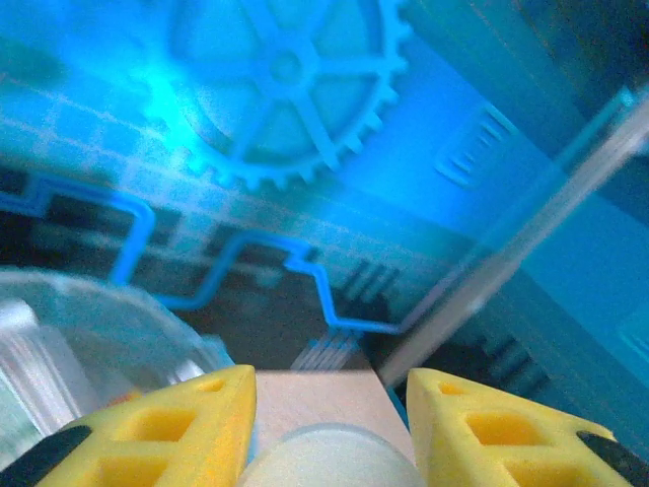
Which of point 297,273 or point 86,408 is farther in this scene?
point 297,273

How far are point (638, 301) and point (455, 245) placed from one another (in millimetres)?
300

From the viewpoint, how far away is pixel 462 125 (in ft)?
1.782

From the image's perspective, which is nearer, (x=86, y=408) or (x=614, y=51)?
(x=86, y=408)

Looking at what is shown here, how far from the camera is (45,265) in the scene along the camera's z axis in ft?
1.391

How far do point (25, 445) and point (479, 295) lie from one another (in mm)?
788

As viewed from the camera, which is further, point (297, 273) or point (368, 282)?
point (368, 282)

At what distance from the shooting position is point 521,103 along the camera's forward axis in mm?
561

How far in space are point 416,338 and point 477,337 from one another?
134mm

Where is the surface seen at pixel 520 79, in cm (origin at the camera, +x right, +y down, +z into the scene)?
(26.6, -22.1, 53.0)

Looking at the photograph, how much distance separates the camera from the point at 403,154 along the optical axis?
0.536 metres

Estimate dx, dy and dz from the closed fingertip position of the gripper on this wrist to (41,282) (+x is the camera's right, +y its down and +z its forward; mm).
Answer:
(-211, -5, 196)

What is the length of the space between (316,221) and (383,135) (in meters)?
0.146

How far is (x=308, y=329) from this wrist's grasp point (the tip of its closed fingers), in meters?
0.635

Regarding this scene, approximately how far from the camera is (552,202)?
74.8 centimetres

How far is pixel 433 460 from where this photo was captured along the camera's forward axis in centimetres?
7.0

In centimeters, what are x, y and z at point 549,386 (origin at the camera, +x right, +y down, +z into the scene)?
(40.8, 26.0, 71.0)

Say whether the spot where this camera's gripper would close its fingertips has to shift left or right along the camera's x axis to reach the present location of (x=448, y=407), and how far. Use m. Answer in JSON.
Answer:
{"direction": "right", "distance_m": 0.021}

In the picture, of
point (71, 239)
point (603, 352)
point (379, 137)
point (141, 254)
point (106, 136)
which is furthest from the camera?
point (603, 352)

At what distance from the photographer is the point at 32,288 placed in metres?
0.288

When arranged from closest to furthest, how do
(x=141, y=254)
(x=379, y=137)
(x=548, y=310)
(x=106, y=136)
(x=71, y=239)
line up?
1. (x=106, y=136)
2. (x=71, y=239)
3. (x=141, y=254)
4. (x=379, y=137)
5. (x=548, y=310)

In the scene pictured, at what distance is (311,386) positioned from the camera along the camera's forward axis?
0.788m

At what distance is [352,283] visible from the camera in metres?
0.680

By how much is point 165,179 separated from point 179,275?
14.5 centimetres

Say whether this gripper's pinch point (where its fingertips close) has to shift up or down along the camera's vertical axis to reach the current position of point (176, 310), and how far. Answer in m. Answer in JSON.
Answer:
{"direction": "down", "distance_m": 0.060}

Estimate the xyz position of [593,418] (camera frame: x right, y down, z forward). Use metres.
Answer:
(0.450, 0.293, 0.652)

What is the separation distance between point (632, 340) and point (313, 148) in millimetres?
602
